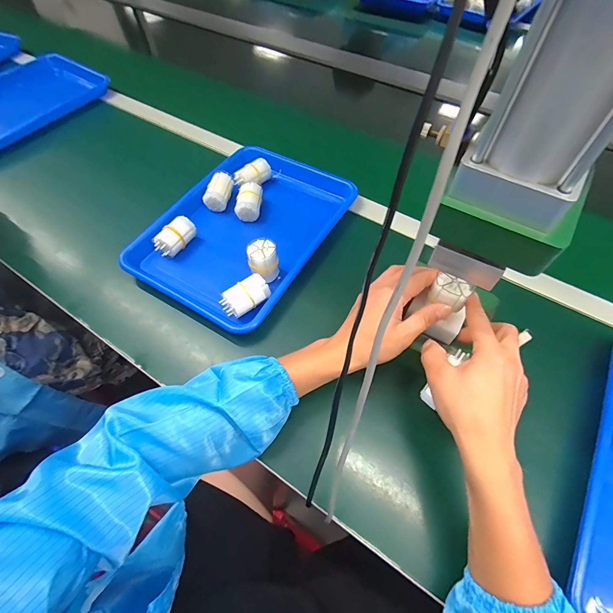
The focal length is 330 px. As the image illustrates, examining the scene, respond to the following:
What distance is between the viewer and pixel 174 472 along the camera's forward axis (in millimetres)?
323

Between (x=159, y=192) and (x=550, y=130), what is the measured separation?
44.62 inches

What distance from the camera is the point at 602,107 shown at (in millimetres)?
172

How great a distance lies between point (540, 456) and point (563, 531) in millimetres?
78

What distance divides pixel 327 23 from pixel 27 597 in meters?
1.92

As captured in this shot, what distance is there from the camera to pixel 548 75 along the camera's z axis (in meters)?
0.17

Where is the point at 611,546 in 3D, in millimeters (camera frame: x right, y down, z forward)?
(319, 250, 349)

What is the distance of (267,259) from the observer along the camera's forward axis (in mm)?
451

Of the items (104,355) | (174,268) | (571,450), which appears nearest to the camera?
(571,450)

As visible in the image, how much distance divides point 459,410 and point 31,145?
91.0cm

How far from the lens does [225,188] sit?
56.3 centimetres

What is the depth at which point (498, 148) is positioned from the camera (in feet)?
0.70

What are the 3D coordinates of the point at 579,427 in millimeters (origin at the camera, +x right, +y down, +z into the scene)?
(333, 147, 408)

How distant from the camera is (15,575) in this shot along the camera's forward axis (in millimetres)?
210

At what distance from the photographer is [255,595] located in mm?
435

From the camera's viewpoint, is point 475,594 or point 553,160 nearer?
point 553,160

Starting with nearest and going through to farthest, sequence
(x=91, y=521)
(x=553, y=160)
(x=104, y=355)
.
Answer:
(x=553, y=160), (x=91, y=521), (x=104, y=355)

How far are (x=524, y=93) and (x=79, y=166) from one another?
3.205 ft

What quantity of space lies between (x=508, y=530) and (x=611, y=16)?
0.32 m

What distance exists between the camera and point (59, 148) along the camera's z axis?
2.474 feet

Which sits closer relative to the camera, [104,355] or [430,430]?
[430,430]

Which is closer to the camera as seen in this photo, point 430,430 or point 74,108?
point 430,430

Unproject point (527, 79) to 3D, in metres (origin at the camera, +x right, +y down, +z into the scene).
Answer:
(0.121, -0.124, 0.183)
